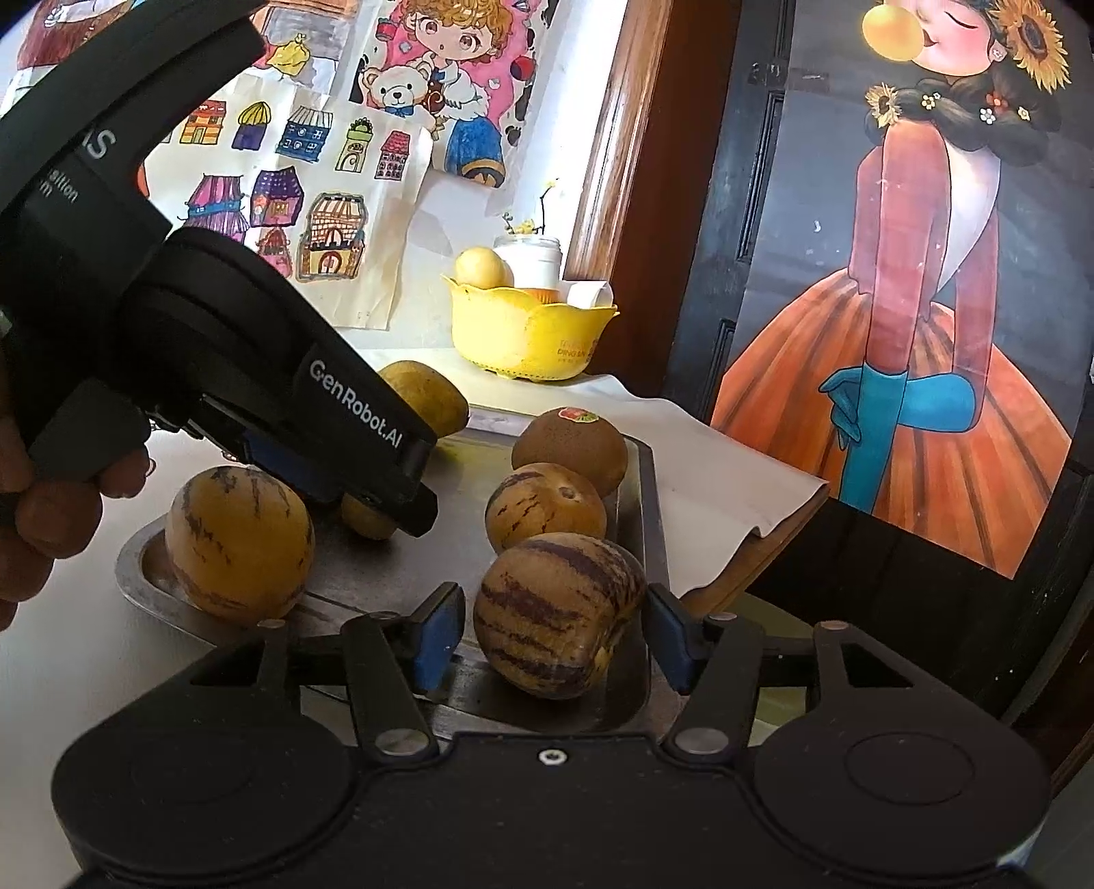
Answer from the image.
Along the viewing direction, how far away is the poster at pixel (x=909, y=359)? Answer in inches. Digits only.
23.7
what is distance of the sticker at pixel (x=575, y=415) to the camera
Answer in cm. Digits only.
27.4
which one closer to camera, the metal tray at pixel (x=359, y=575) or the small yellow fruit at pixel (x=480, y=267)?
metal tray
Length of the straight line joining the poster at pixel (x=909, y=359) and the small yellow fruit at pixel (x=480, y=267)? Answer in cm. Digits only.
60.7
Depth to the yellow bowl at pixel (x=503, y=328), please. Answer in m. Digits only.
0.520
